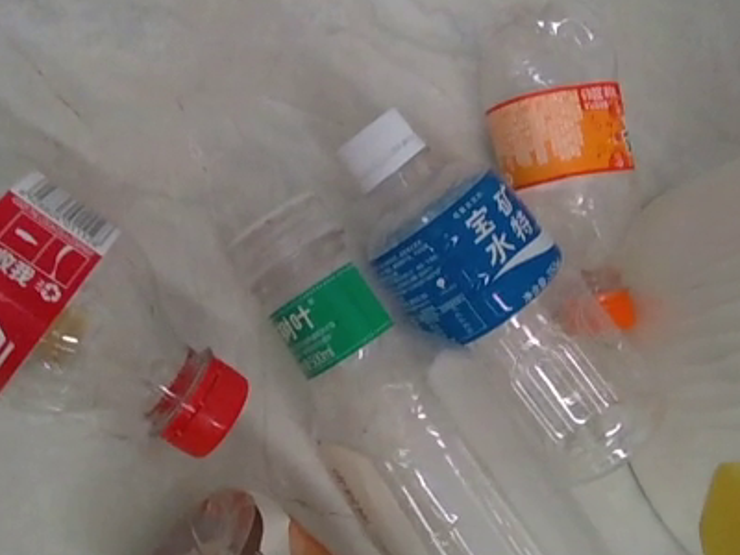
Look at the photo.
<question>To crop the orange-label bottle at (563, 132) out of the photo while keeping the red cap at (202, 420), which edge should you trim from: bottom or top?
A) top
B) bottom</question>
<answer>A)</answer>
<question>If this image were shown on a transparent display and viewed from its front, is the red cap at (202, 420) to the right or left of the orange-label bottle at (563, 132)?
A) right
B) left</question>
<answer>B)</answer>
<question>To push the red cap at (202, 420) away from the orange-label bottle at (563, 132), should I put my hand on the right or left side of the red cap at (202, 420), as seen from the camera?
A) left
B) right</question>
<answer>B)</answer>
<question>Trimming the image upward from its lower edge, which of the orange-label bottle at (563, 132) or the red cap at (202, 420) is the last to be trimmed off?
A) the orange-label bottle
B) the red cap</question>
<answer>A)</answer>
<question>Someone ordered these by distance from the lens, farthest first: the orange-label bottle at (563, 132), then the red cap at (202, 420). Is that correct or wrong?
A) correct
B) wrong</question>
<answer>A)</answer>
